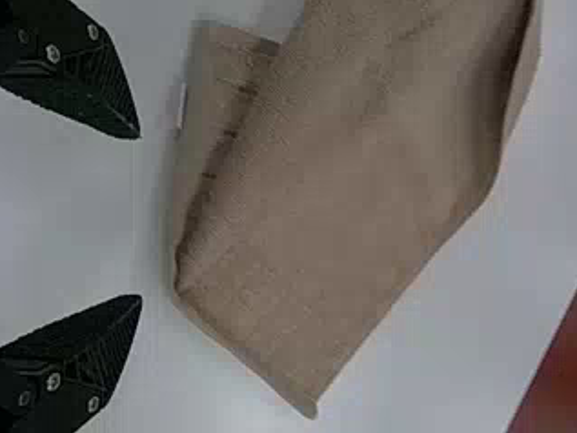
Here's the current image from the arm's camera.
> depth of point 359,86
(in centimeters) Say it as you would aloud.
twenty-eight centimetres
> Figure out the depth difference between point 372,257 and the closer point 308,79
(in centimeters) Say it as you would aloud.
seven centimetres
> Kindly provide the distance between point 372,257 and point 130,402. (in centimeters) Say it as you would aloud.
twenty-one centimetres
> Tell me the distance from the camera to point 546,319. (in centimeters) Say it as you would aloud.
forty-five centimetres
> Which is the closer of the two, point 386,373 or point 130,402?
point 130,402
> how far apart point 446,182 and point 386,373
(in centimeters) Say it as you would aloud.
eighteen centimetres
